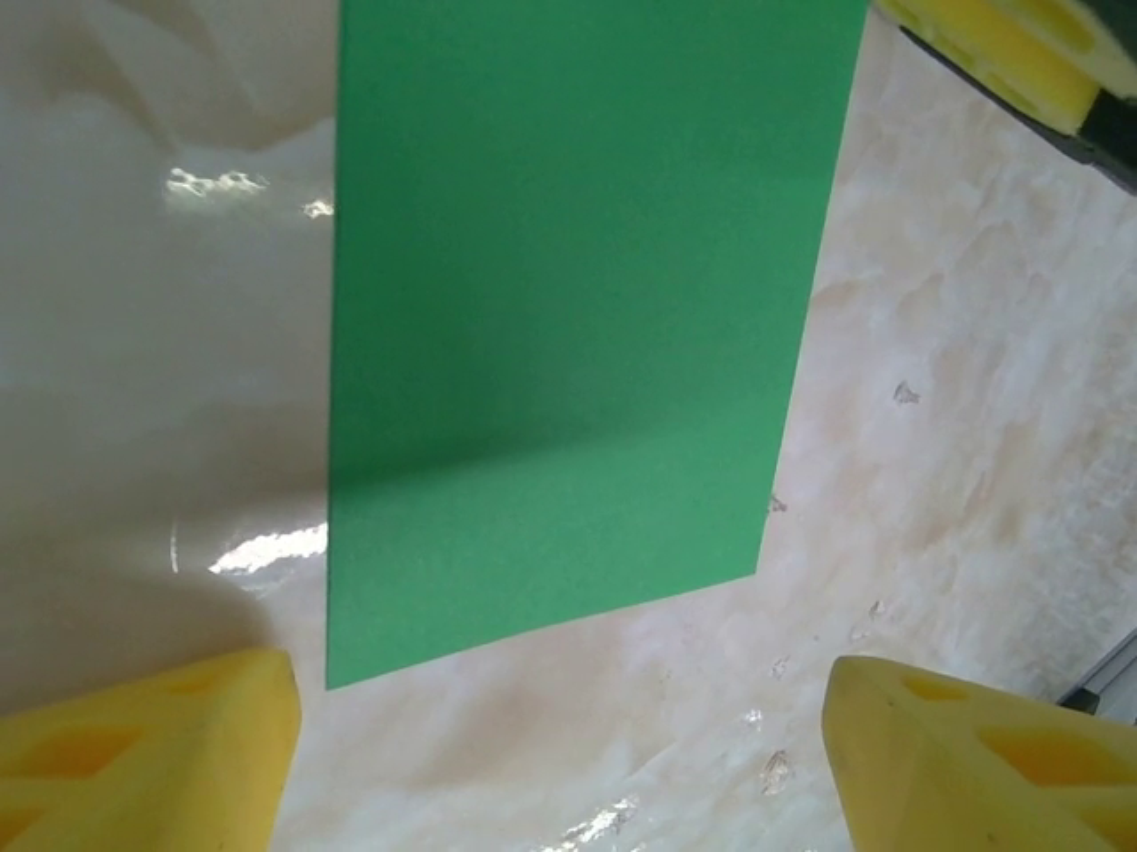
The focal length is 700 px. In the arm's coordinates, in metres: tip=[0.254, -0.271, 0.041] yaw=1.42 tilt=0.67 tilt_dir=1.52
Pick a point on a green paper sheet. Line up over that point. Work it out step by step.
Green paper sheet: at (581, 194)
Spot straight below the gripper: (460, 592)
Gap right in the picture ≈ 0.023 m
Gap up in the picture ≈ 0.061 m
Picture right, in the arm's axes = (cos(yaw), sin(yaw)) = (cos(1.42), sin(1.42)) = (0.150, 0.989)
Picture up, in the arm's axes = (-sin(yaw), cos(yaw)) = (-0.989, 0.150)
Move = gap right × picture right + gap up × picture up = 0.023 × (0.150, 0.989) + 0.061 × (-0.989, 0.150) = (-0.057, 0.032) m
Target = tip + move = (0.254, -0.271) + (-0.057, 0.032) = (0.197, -0.239) m
Distance to move = √((-0.057)² + 0.032²) = 0.065 m
Lined up already (within 0.02 m)? 0.065 ≥ 0.02, so no
